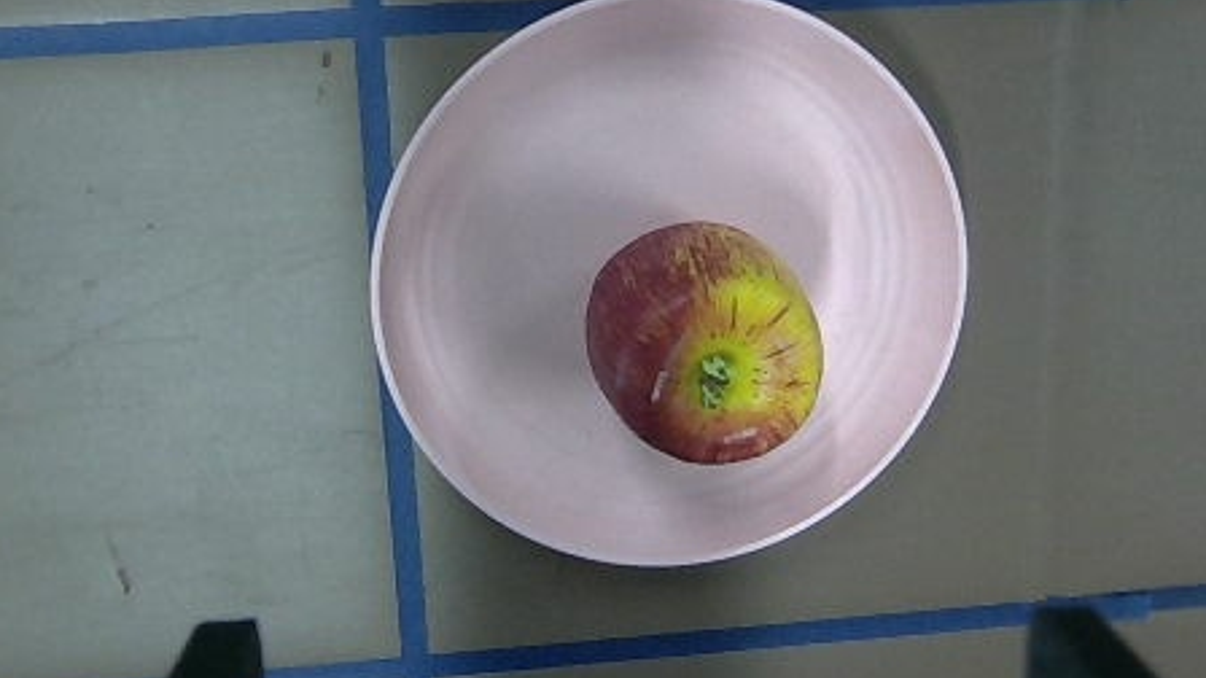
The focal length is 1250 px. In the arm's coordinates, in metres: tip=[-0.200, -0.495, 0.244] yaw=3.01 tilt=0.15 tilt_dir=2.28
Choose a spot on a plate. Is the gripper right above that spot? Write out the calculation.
Plate: at (642, 111)
Where the gripper would land: (489, 221)
Gap right in the picture ≈ 0.050 m
Gap up in the picture ≈ 0.034 m
Picture right, in the arm's axes = (cos(yaw), sin(yaw)) = (cos(3.01), sin(3.01)) = (-0.991, 0.131)
Picture up, in the arm's axes = (-sin(yaw), cos(yaw)) = (-0.131, -0.991)
Move = gap right × picture right + gap up × picture up = 0.050 × (-0.991, 0.131) + 0.034 × (-0.131, -0.991) = (-0.054, -0.027) m
New position = tip + move = (-0.200, -0.495) + (-0.054, -0.027) = (-0.254, -0.522) m
Length of the move = √((-0.054)² + (-0.027)²) = 0.060 m
Lined up (within 0.02 m)? 0.060 ≥ 0.02, so no
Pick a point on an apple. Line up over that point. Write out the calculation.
Apple: at (701, 326)
Where the gripper would land: (489, 221)
Gap right in the picture ≈ 0.055 m
Gap up in the picture ≈ -0.018 m
Picture right, in the arm's axes = (cos(yaw), sin(yaw)) = (cos(3.01), sin(3.01)) = (-0.991, 0.131)
Picture up, in the arm's axes = (-sin(yaw), cos(yaw)) = (-0.131, -0.991)
Move = gap right × picture right + gap up × picture up = 0.055 × (-0.991, 0.131) + (-0.018) × (-0.131, -0.991) = (-0.052, 0.025) m
New position = tip + move = (-0.200, -0.495) + (-0.052, 0.025) = (-0.252, -0.470) m
Length of the move = √((-0.052)² + 0.025²) = 0.058 m
Lined up before moving (within 0.02 m)? 0.058 ≥ 0.02, so no
